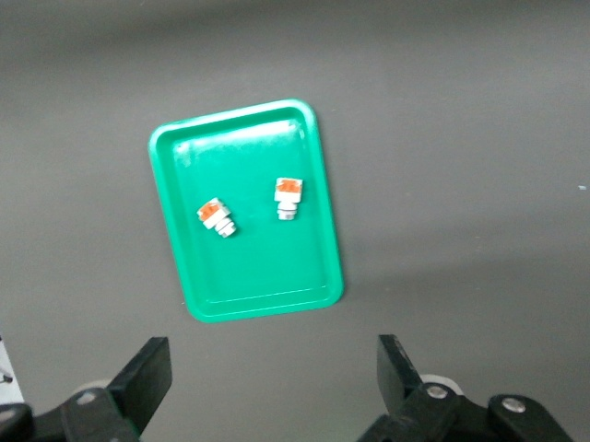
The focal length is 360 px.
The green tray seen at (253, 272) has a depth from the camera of 24 inches.
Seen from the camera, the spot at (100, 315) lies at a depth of 26 inches.
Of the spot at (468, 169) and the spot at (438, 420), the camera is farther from the spot at (468, 169).
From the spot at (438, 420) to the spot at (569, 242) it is 24 inches.
